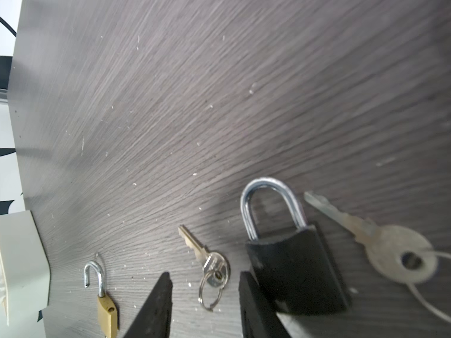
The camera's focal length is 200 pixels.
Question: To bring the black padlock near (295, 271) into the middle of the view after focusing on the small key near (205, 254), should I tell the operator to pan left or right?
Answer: Right.

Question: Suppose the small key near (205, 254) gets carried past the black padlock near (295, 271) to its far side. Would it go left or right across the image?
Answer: Right.

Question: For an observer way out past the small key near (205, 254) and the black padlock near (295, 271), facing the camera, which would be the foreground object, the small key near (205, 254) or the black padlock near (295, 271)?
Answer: The small key.

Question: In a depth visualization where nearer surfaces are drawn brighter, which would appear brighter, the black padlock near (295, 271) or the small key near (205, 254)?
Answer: The black padlock.

